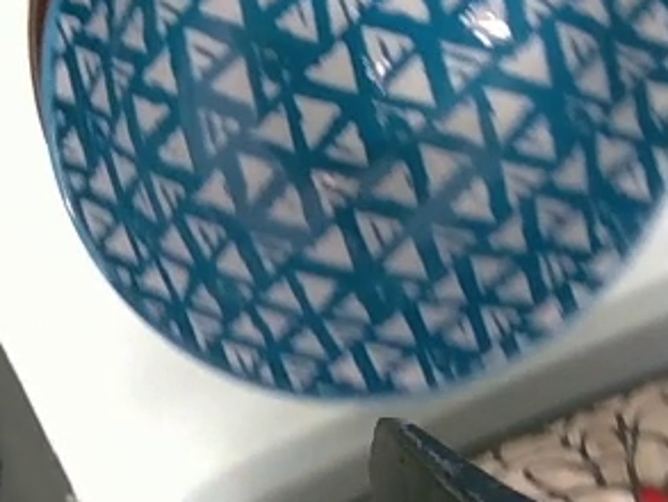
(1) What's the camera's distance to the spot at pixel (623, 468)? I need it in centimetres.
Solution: ~23.7 cm.
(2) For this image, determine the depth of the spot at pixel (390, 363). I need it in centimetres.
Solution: ~18.0 cm.
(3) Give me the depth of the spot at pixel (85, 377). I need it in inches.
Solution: ~9.0 in.
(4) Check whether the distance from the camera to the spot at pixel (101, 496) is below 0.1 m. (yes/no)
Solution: No.
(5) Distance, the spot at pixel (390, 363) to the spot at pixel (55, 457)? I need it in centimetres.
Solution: ~10.8 cm.
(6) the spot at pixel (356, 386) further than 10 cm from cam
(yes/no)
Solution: Yes.
